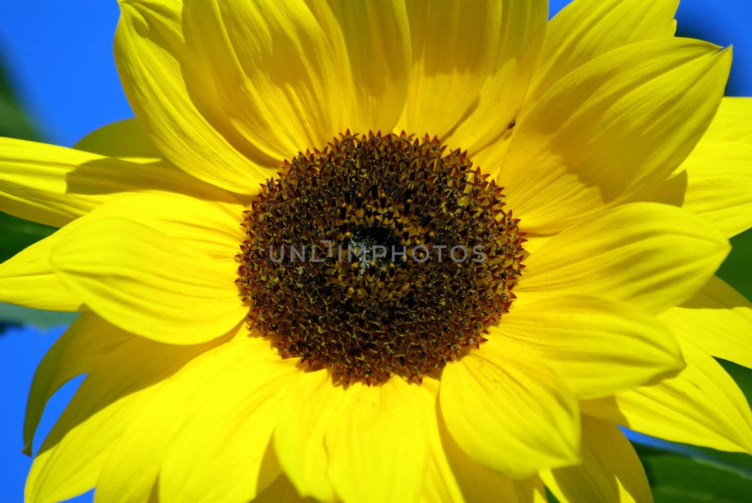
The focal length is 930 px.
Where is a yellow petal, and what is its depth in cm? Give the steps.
Position in the image: (611, 131)
Edges: (510, 205), (729, 52)
Size in the image = √((729 − 510)² + (205 − 52)²) = 267 px
Real size ≈ 6.6 cm
Depth = focal length × real size / size in the image = 930 × 6.6 / 267 = 23.0 cm
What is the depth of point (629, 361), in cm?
20.0
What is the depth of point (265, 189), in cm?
27.0
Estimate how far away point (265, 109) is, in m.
0.26
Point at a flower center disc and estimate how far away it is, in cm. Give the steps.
Position in the image: (378, 257)
Edges: (240, 273), (522, 239)
Size in the image = √((522 − 240)² + (273 − 239)²) = 284 px
Real size ≈ 7.9 cm
Depth = focal length × real size / size in the image = 930 × 7.9 / 284 = 25.9 cm
